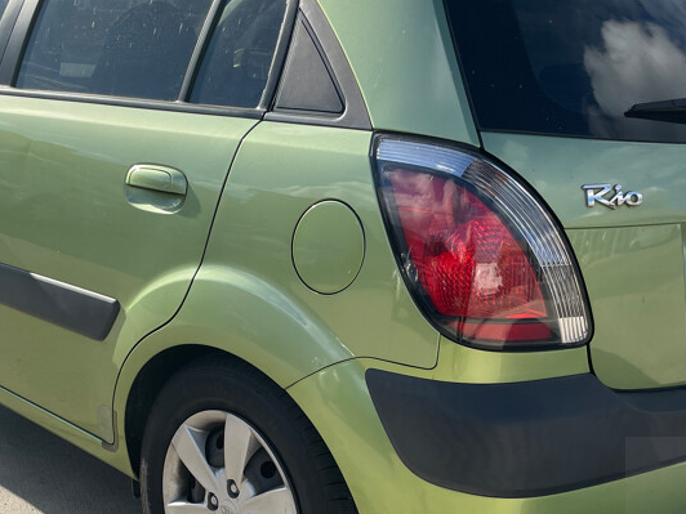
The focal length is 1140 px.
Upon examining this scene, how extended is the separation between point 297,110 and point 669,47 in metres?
0.83

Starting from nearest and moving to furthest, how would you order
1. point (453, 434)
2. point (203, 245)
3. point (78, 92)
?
point (453, 434)
point (203, 245)
point (78, 92)

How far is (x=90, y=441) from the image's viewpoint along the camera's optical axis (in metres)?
2.89

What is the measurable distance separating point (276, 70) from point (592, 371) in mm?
927

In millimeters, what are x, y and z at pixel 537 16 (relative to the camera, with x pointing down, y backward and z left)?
(-487, -2381, -392)

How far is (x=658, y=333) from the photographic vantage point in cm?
229

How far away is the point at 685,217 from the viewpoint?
7.60 feet

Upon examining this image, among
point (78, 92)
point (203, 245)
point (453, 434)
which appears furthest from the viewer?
point (78, 92)

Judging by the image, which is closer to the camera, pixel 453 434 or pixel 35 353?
pixel 453 434

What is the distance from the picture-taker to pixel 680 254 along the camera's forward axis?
2310 millimetres

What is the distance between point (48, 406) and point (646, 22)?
5.81ft

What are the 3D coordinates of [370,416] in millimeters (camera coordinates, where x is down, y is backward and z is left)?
(303, -2156, -52)

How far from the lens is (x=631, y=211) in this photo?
2.23m

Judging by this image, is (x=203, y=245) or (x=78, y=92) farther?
(x=78, y=92)

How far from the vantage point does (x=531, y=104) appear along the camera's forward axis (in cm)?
225

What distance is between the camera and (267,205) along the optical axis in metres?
2.34

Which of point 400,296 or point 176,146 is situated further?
point 176,146

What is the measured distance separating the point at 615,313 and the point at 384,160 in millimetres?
529

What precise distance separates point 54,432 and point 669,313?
1653 millimetres

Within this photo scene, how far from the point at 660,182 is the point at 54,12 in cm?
171

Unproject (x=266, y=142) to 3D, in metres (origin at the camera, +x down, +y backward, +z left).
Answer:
(-0.24, -2.40, 0.16)

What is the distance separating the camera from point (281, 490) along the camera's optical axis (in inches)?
93.5

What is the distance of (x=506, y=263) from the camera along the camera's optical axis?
210 cm
